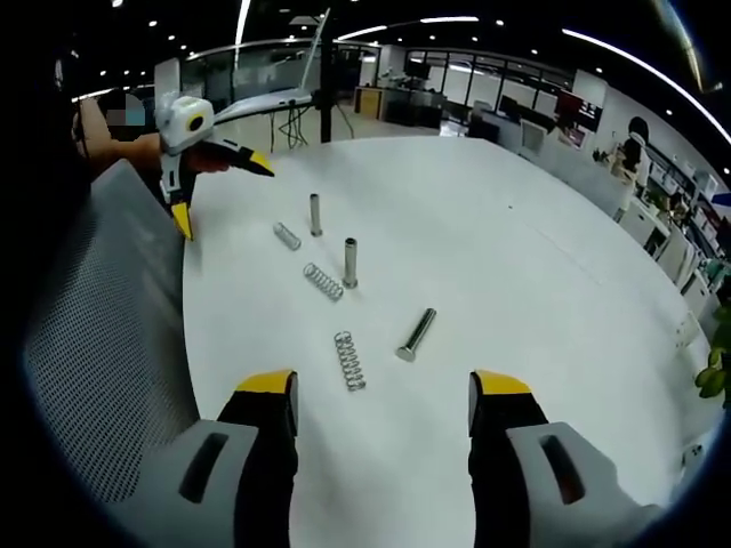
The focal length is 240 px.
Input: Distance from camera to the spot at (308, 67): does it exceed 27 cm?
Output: Yes.
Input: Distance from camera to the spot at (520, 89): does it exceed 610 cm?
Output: No.
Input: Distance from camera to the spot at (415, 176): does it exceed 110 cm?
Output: No.
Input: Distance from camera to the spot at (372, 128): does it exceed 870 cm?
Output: No.
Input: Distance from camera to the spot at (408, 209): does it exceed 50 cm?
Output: No.
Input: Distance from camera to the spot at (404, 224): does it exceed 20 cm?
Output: Yes.
